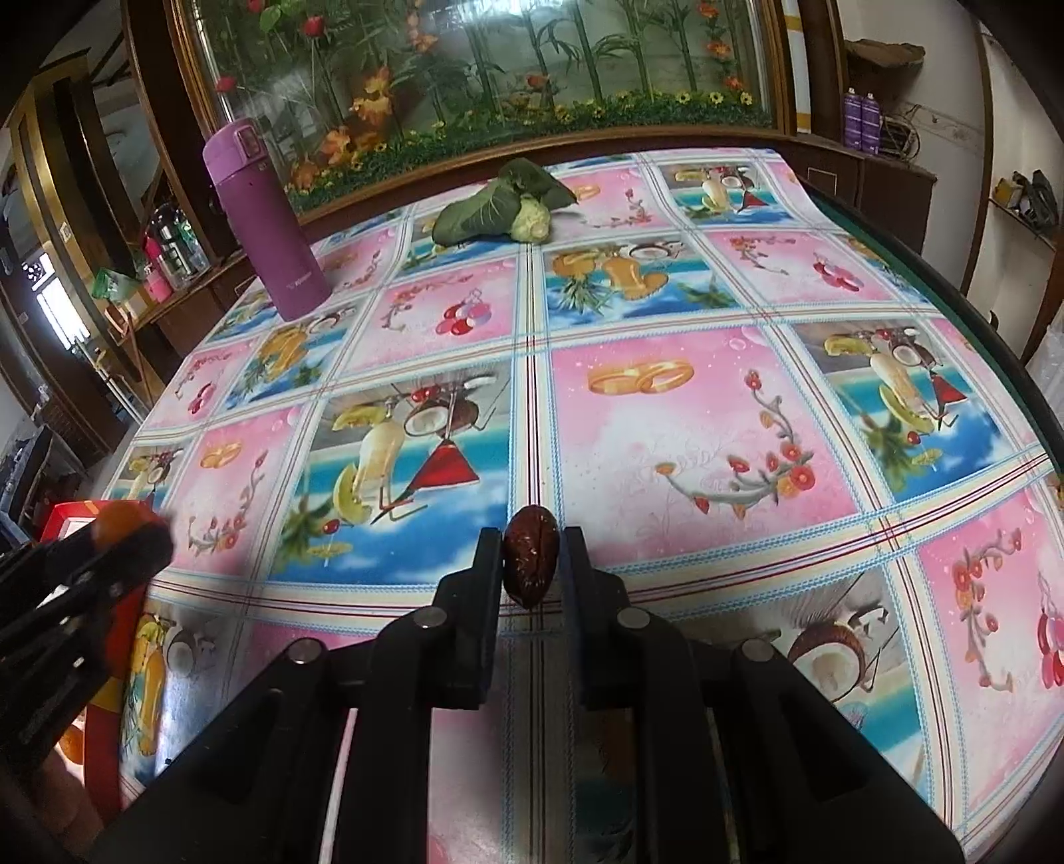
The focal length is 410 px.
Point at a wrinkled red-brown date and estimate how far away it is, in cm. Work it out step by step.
Position in the image: (530, 541)
Edge pixels: (531, 505), (531, 608)
Size in pixels = 608 - 505 = 103 px
Real size ≈ 3.2 cm
Depth = focal length × real size / size in pixels = 410 × 3.2 / 103 = 12.7 cm
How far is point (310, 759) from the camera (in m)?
0.041
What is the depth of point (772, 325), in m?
0.206
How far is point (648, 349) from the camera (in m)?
0.212
